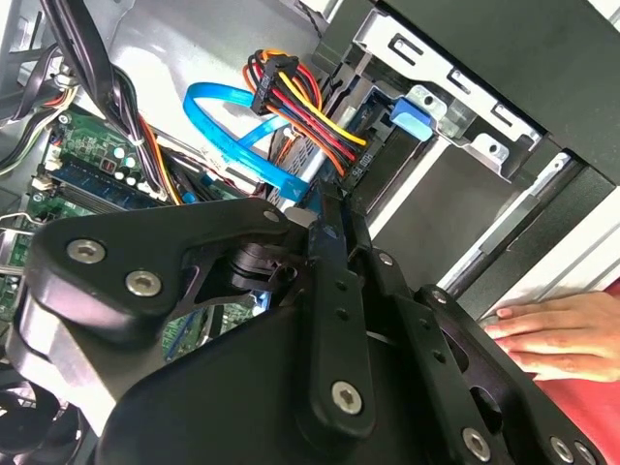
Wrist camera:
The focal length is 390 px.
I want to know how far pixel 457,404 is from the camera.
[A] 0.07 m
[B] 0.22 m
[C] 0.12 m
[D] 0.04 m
A
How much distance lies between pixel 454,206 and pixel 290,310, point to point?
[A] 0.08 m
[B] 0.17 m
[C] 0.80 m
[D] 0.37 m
B
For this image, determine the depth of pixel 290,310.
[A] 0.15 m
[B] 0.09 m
B
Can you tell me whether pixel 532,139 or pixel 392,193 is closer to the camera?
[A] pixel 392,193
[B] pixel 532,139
B
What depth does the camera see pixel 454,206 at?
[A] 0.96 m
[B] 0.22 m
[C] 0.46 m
B
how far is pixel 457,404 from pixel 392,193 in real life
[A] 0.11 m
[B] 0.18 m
A
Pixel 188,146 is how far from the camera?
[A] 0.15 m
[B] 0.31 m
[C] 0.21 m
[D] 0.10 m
B
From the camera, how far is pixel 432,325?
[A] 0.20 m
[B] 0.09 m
B
